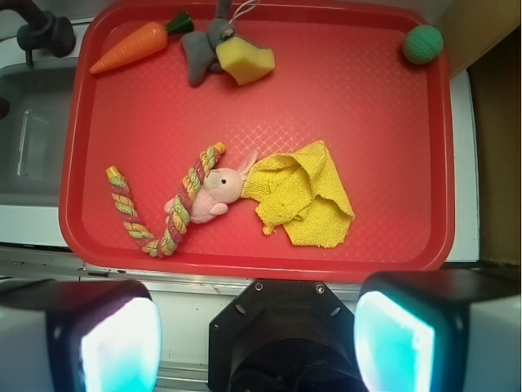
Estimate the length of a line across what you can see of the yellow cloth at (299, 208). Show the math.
True size ~ 10.1 cm
Endpoints: (277, 153), (314, 245)
Size in the image = sqrt((314 - 277)**2 + (245 - 153)**2) = 99 px
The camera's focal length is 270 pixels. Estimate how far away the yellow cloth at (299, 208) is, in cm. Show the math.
Distance = focal length * true size / size in the image = 270 * 10.1 / 99 = 27.5 cm
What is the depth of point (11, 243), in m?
0.30
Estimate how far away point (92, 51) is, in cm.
29.7
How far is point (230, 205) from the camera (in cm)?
28.6
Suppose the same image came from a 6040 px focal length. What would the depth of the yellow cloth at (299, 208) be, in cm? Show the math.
Distance = focal length * true size / size in the image = 6040 * 10.1 / 99 = 616.2 cm
